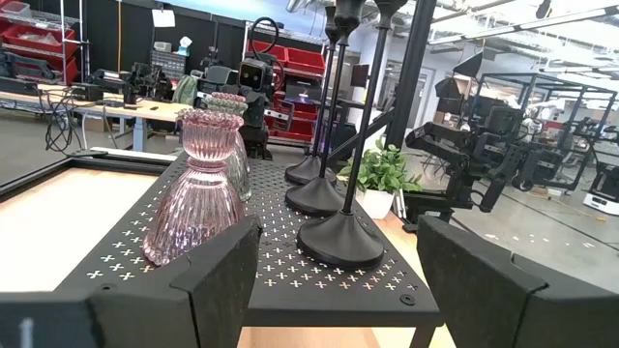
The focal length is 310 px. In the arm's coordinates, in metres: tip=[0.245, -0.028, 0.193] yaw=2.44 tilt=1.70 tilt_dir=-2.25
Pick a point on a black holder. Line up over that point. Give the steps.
Black holder: at (334, 238)
Where the gripper would land: below the image
Gap right in the image ≈ 0.014 m
Gap up in the image ≈ 0.113 m
Image right, in the arm's axes = (cos(yaw), sin(yaw)) = (cos(2.44), sin(2.44)) = (-0.764, 0.645)
Image up, in the arm's axes = (-sin(yaw), cos(yaw)) = (-0.645, -0.764)
Move = gap right · image right + gap up · image up = 0.014 · (-0.764, 0.645) + 0.113 · (-0.645, -0.764) = (-0.084, -0.077) m
Target = tip + move = (0.245, -0.028) + (-0.084, -0.077) = (0.161, -0.105) m
Distance to move = √((-0.084)² + (-0.077)²) = 0.114 m
Lined up already (within 0.02 m)? 0.114 ≥ 0.02, so no
